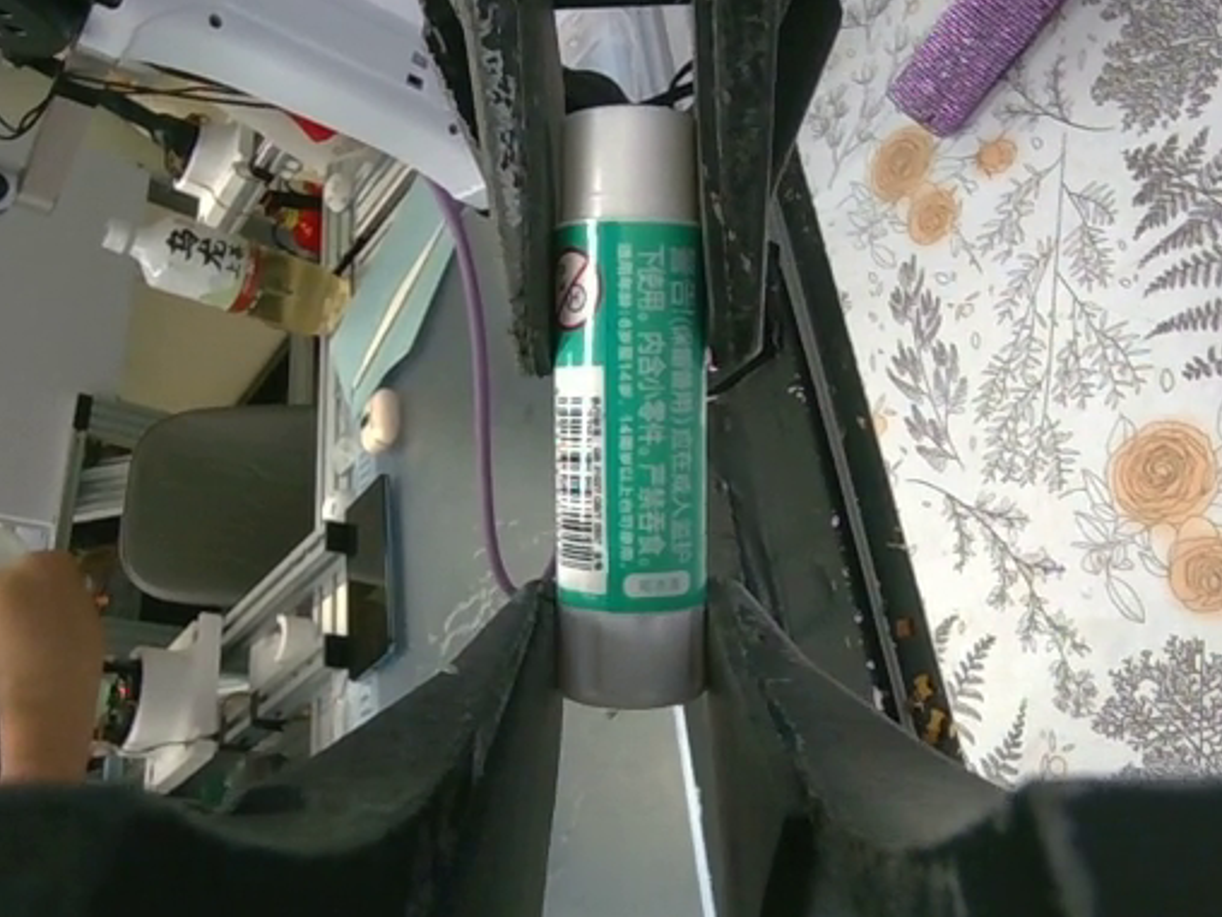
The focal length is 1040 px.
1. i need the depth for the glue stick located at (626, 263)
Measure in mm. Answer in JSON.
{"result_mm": 124}
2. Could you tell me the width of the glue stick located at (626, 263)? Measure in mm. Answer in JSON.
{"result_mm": 18}
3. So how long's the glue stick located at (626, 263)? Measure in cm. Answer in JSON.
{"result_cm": 7.3}
